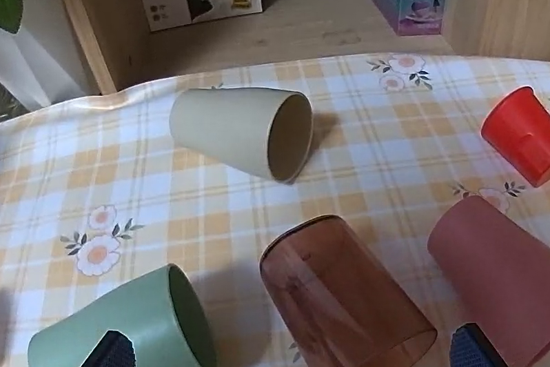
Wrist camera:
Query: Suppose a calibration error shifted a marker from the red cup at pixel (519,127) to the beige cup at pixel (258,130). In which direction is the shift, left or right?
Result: left
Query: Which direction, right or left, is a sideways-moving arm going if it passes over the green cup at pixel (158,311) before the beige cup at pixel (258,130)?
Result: right
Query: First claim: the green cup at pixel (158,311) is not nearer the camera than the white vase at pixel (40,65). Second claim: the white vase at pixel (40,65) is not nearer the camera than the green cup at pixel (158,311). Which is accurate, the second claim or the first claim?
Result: the second claim
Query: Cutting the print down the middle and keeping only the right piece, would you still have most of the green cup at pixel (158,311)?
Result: no
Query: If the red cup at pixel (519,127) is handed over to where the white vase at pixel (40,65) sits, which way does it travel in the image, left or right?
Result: left
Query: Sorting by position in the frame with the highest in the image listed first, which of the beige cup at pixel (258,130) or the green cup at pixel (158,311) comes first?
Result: the beige cup
